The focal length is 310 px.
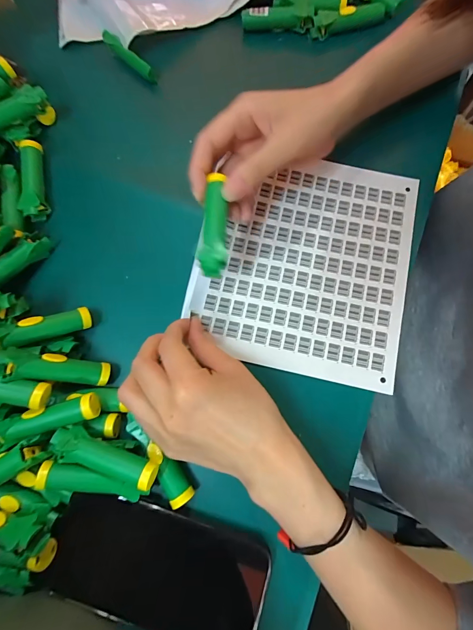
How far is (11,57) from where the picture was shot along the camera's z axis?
35.6 centimetres

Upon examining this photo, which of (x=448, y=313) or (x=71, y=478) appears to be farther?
(x=448, y=313)

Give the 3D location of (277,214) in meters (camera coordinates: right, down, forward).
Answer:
(0.040, -0.098, 0.295)

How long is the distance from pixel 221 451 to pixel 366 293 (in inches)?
7.28

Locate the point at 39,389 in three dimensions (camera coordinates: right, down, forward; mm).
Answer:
(-147, 55, 234)

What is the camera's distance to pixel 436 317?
0.322m

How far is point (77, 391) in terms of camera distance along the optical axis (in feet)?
0.851

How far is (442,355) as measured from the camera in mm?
305

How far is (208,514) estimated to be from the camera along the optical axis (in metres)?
0.251

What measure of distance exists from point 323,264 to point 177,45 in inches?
12.28

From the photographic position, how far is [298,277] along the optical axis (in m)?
0.285

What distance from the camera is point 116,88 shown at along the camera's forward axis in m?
0.360

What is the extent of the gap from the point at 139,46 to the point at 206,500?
0.468m

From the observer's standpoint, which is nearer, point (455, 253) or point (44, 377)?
point (44, 377)

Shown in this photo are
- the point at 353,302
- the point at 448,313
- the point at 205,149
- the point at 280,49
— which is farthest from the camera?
the point at 280,49

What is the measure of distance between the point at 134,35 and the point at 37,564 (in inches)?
19.54

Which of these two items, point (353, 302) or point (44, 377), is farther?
point (353, 302)

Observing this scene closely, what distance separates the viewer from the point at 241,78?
0.376 m

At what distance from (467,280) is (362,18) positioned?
1.005 ft

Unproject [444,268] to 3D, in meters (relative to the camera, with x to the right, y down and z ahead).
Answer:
(0.222, -0.050, 0.324)

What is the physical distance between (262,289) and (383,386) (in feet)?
0.441

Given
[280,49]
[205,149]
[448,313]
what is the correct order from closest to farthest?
[205,149]
[448,313]
[280,49]

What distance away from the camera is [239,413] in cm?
20.3
